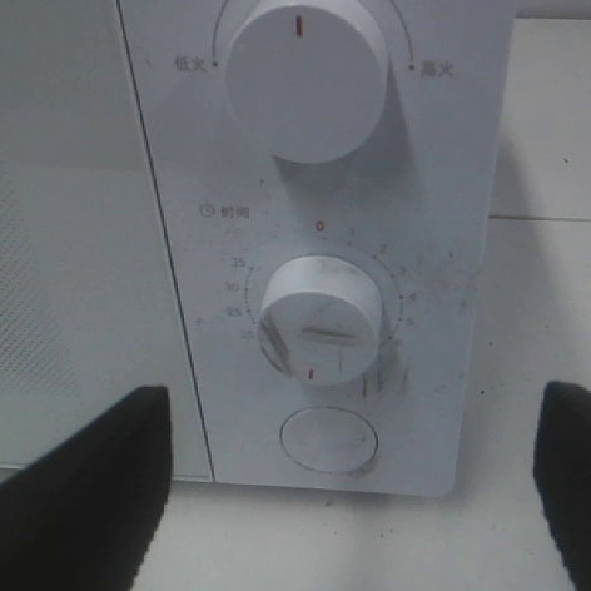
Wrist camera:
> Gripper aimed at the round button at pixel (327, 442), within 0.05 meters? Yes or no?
No.
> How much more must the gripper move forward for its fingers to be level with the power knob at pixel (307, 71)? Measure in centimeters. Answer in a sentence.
The approach-axis offset between the TCP and the power knob at pixel (307, 71) is 4.2 centimeters.
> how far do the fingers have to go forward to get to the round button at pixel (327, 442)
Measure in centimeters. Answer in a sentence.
The fingertips would come level with the round button at pixel (327, 442) after a forward move of 8.9 centimeters.
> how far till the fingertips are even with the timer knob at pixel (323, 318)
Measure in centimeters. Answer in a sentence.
The forward offset of the timer knob at pixel (323, 318) from the gripper's fingertips along the gripper's axis is 5.7 centimeters.
